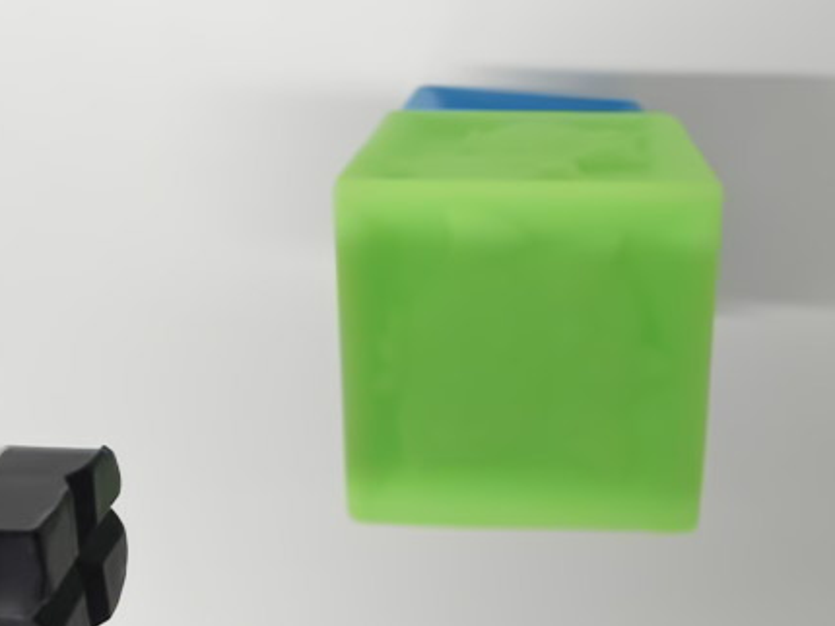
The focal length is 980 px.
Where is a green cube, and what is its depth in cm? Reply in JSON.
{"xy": [527, 255], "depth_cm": 13.5}
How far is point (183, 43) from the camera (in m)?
0.232
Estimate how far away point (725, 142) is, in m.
0.238
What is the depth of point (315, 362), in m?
0.254
